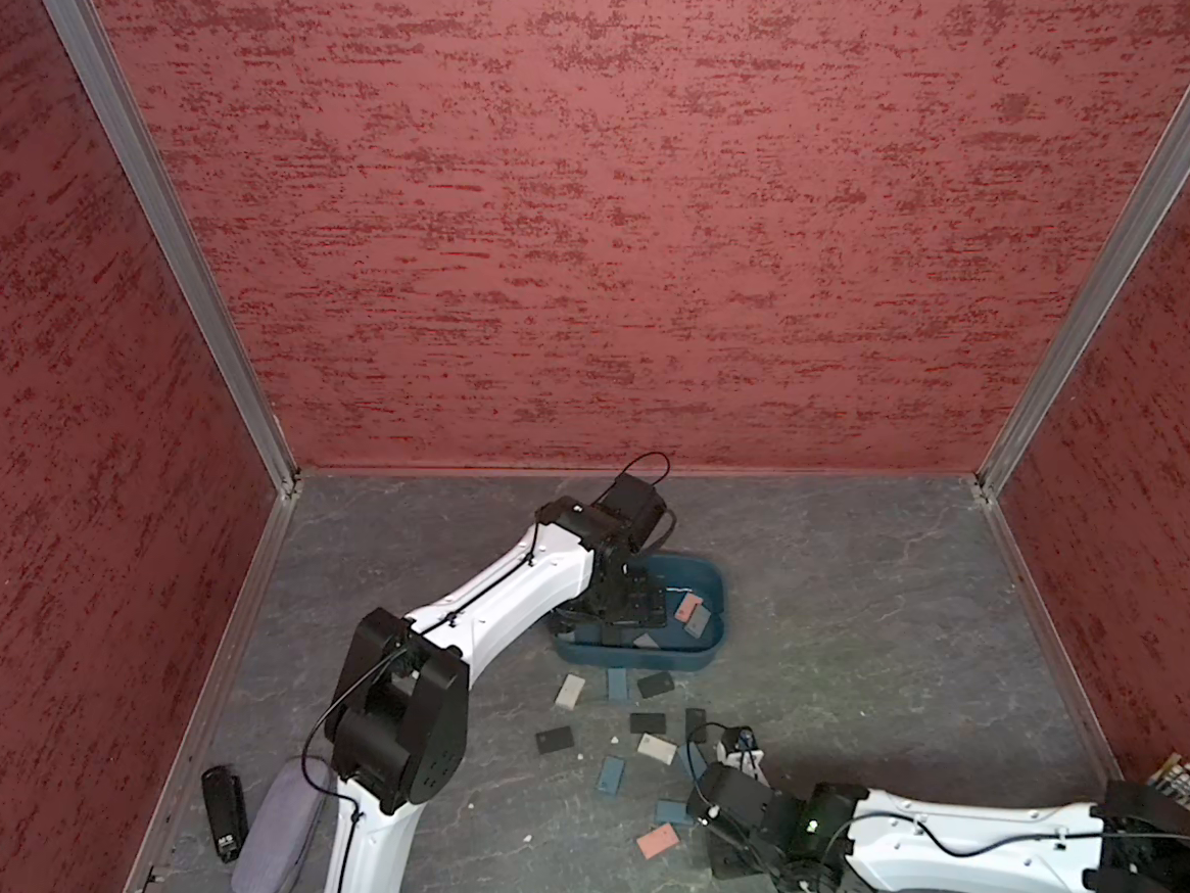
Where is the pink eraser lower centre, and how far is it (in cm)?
(660, 840), 85.6 cm
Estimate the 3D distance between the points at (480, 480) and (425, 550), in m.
0.16
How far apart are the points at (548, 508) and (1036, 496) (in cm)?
85.8
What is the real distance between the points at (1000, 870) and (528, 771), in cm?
55.5
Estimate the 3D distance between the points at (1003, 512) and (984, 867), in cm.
90.2
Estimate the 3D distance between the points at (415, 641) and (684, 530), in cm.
67.1
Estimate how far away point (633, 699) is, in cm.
97.3
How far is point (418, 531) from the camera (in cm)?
115.4
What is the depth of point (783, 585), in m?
1.10
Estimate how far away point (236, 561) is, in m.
1.13
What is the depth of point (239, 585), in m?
1.14
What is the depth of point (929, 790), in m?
0.91
